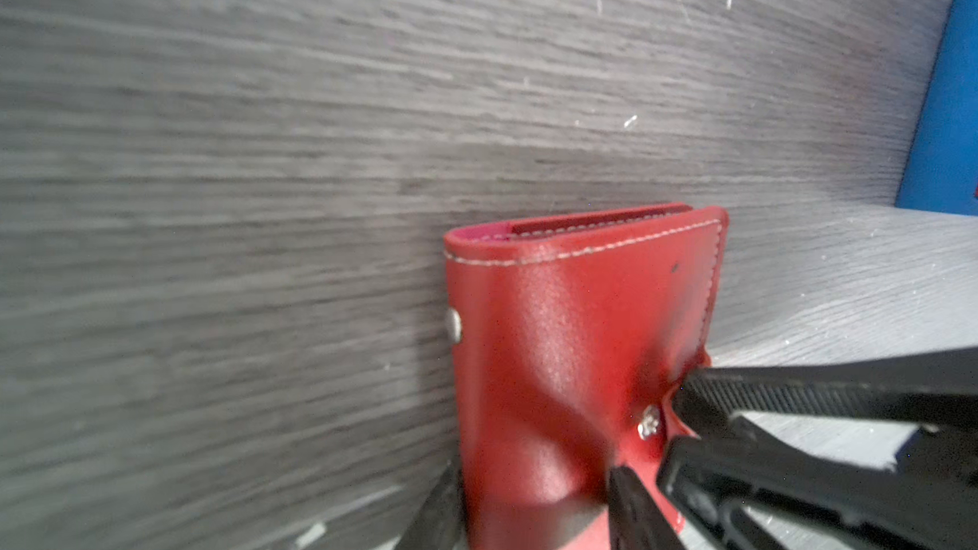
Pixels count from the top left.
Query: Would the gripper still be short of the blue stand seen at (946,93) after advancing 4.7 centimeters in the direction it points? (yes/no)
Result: Yes.
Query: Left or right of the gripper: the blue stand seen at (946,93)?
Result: Confirmed: right.
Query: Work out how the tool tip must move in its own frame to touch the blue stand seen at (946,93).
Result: Shift 17.6 centimeters right, 8.0 centimeters up and 11.3 centimeters forward.
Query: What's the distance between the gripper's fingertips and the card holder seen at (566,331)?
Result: Approximately 4.9 centimeters.
